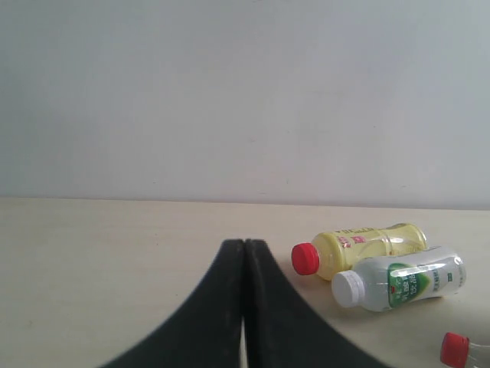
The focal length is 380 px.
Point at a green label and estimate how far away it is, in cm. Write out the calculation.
Position in the image: (407, 284)
Endpoints: (408, 265), (409, 300)
Apparent size = sqrt((409 - 408)^2 + (300 - 265)^2) = 35 px
Real size ≈ 4.1 cm
Depth = focal length * real size / apparent size = 380 * 4.1 / 35 = 44.5 cm
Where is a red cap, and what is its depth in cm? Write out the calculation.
Position in the image: (305, 258)
Endpoints: (305, 243), (305, 274)
Apparent size = 274 - 243 = 31 px
Real size ≈ 4.0 cm
Depth = focal length * real size / apparent size = 380 * 4.0 / 31 = 49.0 cm
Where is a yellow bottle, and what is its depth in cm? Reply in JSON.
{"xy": [334, 251], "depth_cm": 48.9}
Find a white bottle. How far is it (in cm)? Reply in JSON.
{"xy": [380, 284], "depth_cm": 43.6}
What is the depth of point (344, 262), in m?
0.485
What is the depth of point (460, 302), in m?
0.499
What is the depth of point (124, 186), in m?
0.689
